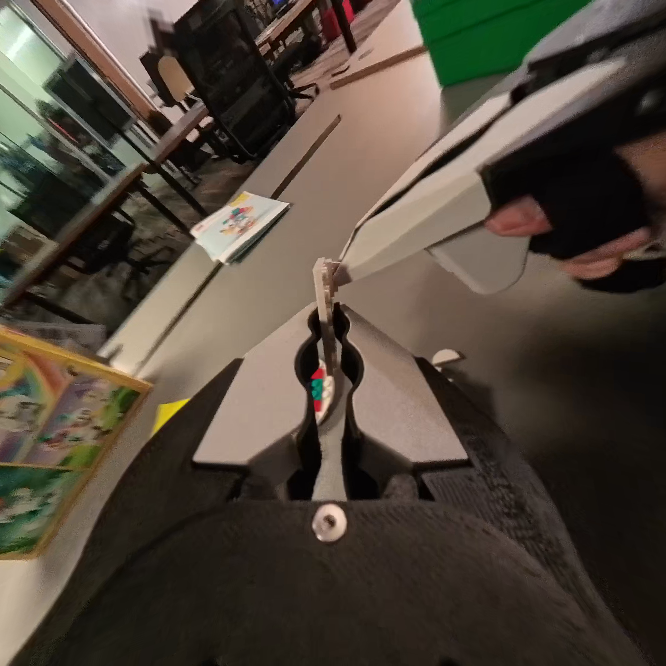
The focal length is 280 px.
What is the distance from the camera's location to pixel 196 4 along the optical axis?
135.7cm

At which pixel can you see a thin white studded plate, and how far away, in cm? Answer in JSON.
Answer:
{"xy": [326, 288], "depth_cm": 11.4}

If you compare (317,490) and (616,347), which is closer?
(616,347)

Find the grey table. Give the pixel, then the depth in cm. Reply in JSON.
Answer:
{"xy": [360, 151], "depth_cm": 38.5}

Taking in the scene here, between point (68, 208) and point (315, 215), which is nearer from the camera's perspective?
point (315, 215)

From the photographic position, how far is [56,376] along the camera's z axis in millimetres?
272

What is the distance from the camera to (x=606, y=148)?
0.249 ft

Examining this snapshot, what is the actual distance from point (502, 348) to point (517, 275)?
61 millimetres

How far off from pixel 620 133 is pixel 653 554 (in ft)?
0.465

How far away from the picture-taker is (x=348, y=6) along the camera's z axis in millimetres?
4086

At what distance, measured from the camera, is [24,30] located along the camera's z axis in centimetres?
373.6

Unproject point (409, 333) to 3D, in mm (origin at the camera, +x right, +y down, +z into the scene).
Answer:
(55, 0, 201)

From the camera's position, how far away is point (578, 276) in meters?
0.132

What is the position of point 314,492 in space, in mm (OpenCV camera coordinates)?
(-12, 101, 177)

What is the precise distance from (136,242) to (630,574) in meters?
3.024

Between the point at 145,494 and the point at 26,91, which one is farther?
the point at 26,91

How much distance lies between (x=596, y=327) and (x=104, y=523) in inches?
8.18

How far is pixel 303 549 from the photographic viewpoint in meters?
0.047

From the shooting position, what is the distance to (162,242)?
9.987 ft

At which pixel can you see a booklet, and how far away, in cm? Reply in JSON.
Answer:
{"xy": [239, 225], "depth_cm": 43.1}
